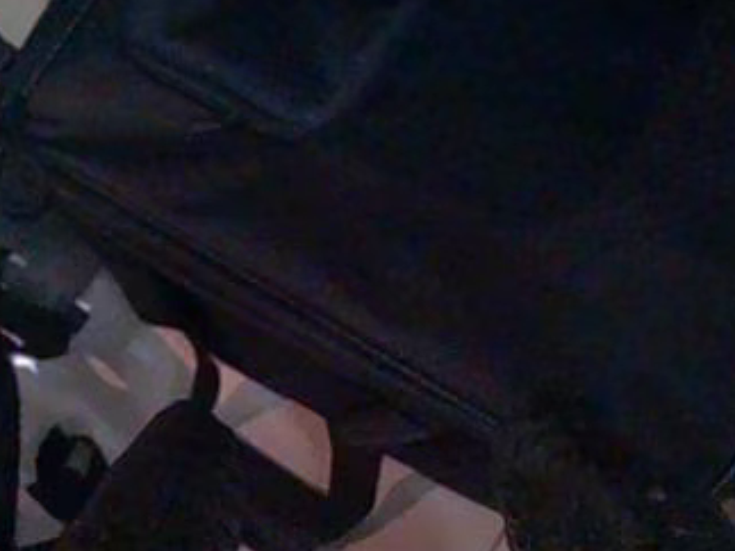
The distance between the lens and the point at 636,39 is 49.2 centimeters.
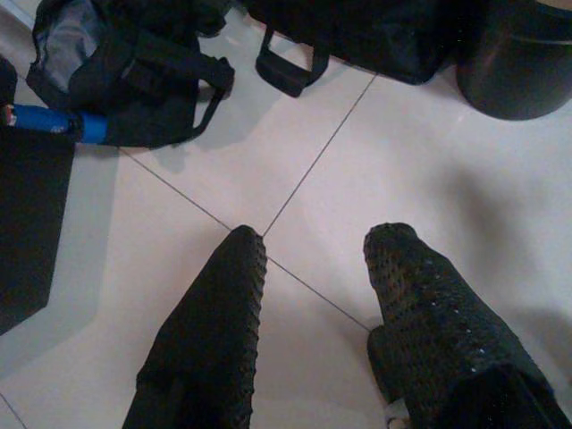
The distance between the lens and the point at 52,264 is 67.9 centimeters.
